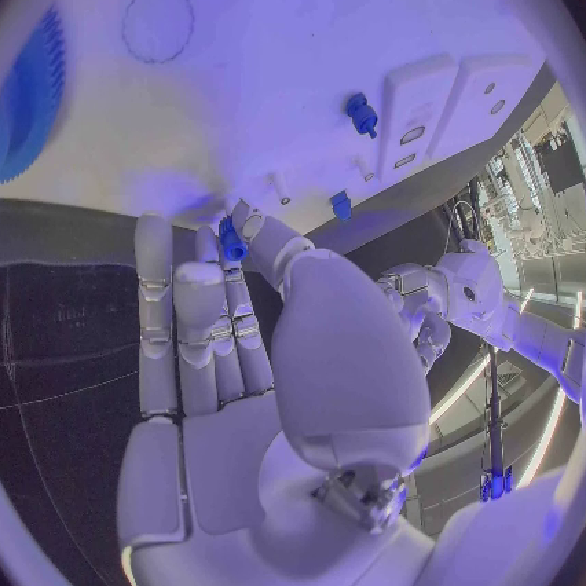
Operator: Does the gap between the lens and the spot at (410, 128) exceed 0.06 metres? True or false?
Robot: true
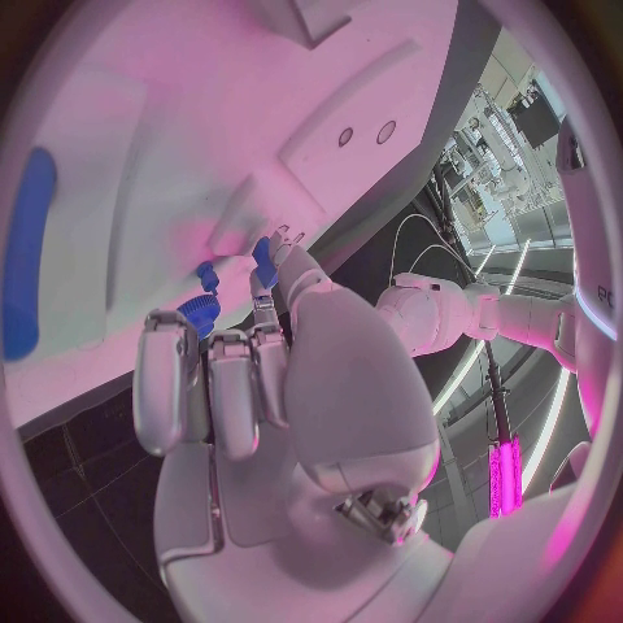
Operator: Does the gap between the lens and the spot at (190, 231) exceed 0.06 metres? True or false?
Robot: true
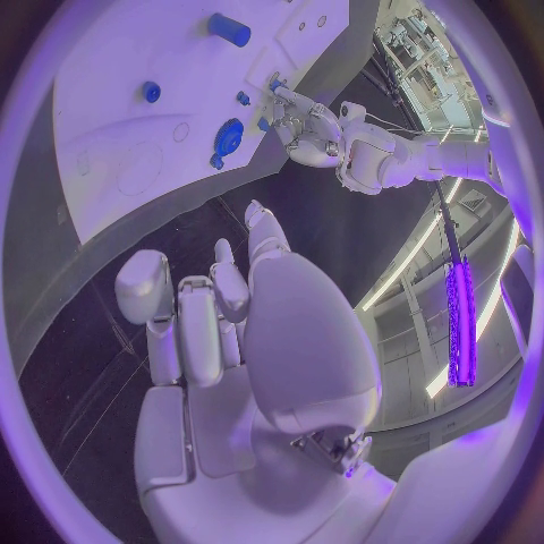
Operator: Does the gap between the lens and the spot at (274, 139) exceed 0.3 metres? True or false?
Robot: true
